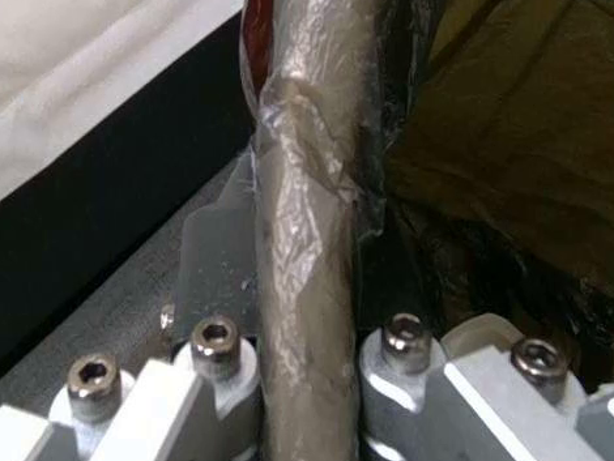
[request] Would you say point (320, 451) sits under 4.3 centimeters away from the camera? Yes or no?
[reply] no
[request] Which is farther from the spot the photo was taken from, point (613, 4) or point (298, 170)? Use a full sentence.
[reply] Between point (298, 170) and point (613, 4), the one that lies farther from the camera is point (613, 4).
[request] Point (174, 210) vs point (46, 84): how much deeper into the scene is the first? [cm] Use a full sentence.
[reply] Taking point (46, 84) as the reference, point (174, 210) is farther away by 15.8 centimeters.
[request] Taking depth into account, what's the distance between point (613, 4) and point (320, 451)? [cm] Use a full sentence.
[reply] The distance from point (613, 4) to point (320, 451) is 18.3 centimeters.
